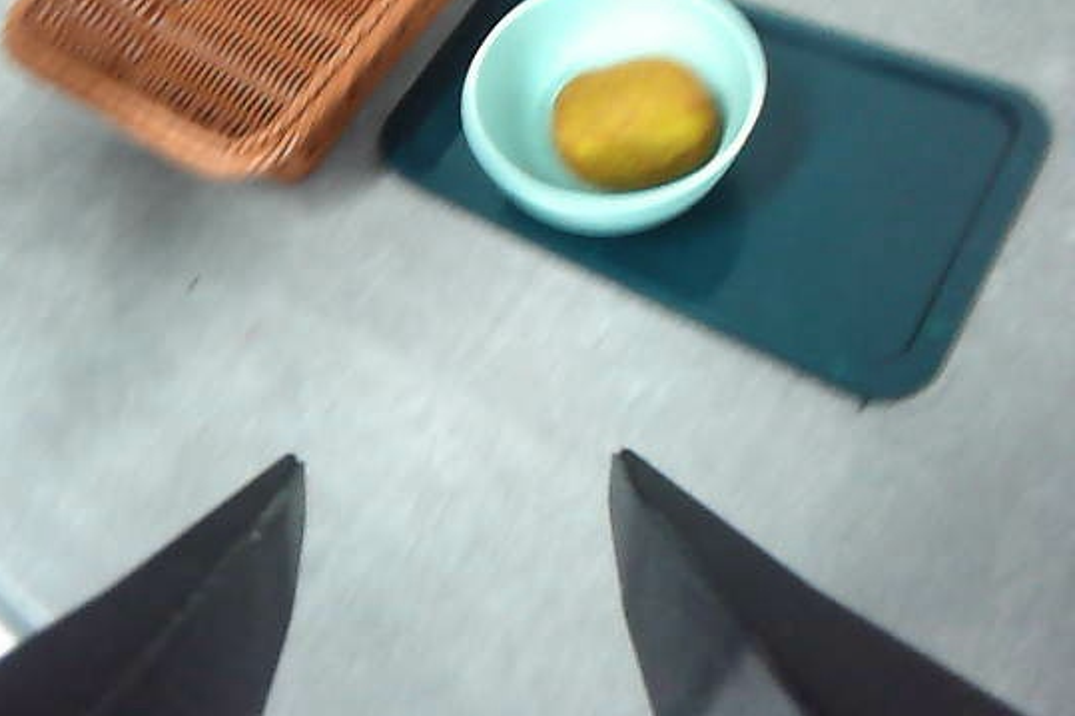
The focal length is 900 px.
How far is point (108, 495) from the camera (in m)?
0.40
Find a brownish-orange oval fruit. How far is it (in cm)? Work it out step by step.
Location: (637, 120)
Edge pixels: (554, 148), (717, 100)
Span in pixels = √((717 - 554)² + (148 - 100)²) = 170 px
Physical span ≈ 7.0 cm
Distance from the camera = focal length × physical span / span in pixels = 900 × 7.0 / 170 = 37.1 cm
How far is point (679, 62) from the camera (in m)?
0.39
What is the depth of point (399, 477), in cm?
37.4
